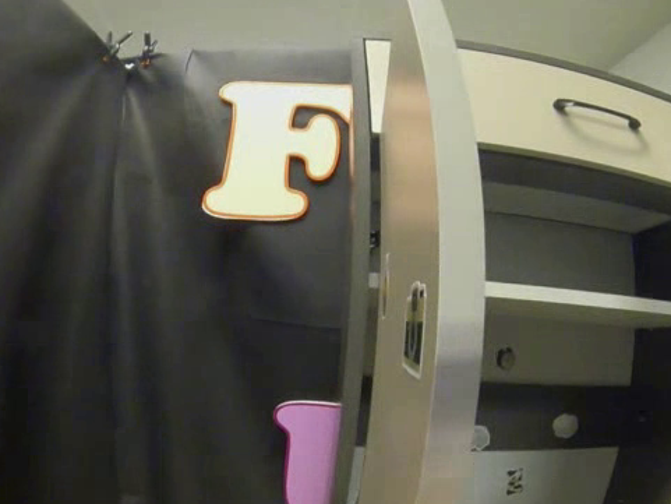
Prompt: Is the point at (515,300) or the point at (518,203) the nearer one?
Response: The point at (515,300).

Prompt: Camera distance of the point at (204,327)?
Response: 73.6cm.

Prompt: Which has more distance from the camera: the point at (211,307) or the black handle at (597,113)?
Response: The point at (211,307).

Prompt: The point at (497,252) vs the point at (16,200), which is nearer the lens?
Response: The point at (16,200).

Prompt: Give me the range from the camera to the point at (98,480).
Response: 55.4cm.

